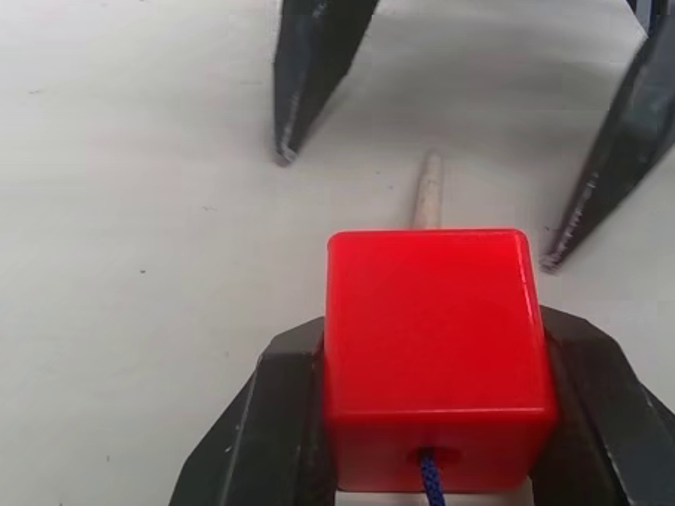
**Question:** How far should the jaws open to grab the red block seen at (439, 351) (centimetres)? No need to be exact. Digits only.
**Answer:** 3

